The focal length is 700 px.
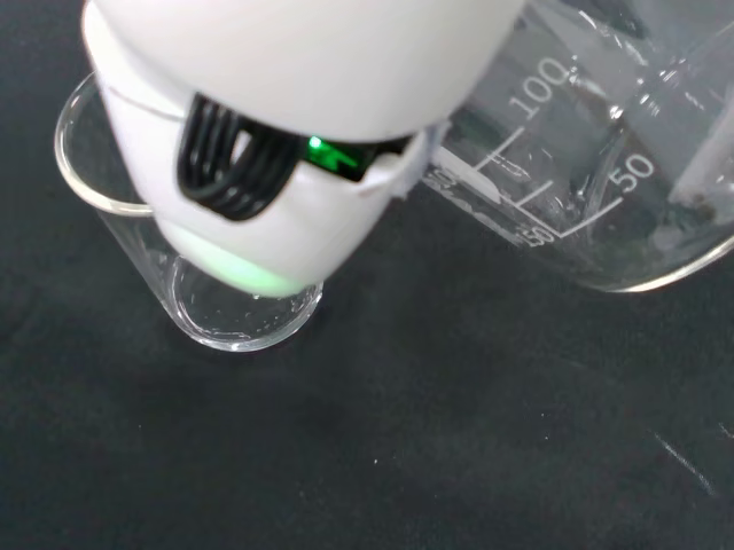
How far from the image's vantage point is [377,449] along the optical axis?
0.243m

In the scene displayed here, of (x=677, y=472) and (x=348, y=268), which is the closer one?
(x=677, y=472)

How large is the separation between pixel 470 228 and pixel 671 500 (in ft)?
0.400

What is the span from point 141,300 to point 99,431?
0.053 metres

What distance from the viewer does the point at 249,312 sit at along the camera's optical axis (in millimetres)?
268

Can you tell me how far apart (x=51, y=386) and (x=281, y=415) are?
0.087 meters

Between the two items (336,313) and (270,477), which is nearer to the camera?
(270,477)

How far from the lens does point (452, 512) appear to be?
23.2 centimetres

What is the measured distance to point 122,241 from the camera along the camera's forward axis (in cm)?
21.0

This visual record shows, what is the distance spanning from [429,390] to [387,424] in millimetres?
20

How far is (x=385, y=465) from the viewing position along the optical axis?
240 millimetres

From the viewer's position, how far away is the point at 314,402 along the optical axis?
0.829ft

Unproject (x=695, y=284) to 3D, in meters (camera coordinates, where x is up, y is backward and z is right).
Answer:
(-0.003, -0.267, 0.123)

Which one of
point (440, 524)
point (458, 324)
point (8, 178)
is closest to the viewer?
point (440, 524)

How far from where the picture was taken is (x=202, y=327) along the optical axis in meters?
0.264

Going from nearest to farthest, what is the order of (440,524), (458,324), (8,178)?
1. (440,524)
2. (458,324)
3. (8,178)

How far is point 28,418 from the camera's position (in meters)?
0.256

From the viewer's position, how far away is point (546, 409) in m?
0.247

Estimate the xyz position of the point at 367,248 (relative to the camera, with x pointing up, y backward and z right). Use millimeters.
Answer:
(11, -284, -1)

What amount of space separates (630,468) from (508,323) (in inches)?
2.53

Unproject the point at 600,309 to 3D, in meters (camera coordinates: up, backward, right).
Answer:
(-0.013, -0.264, 0.086)

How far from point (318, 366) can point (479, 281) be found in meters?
0.071

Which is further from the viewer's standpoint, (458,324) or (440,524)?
(458,324)
